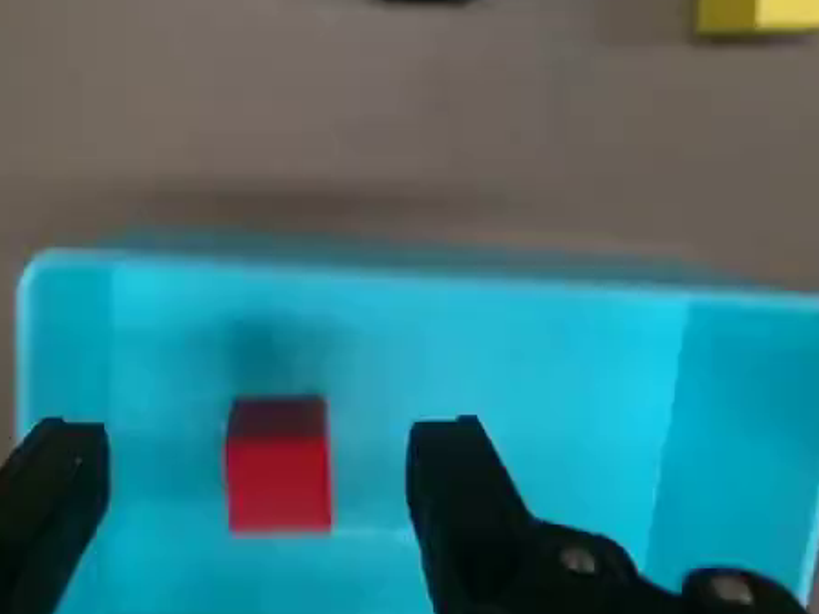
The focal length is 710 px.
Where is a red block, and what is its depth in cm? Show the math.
Pixel: (275, 461)
Opposite edges: (274, 398), (279, 535)
Span in the image = √((279 − 274)² + (535 − 398)²) = 137 px
Real span ≈ 6.4 cm
Depth = focal length × real span ÷ span in the image = 710 × 6.4 ÷ 137 = 33.2 cm
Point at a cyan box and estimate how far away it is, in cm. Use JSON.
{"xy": [741, 348], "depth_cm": 32.9}
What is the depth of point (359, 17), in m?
0.341
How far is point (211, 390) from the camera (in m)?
0.368
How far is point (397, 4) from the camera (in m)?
0.340
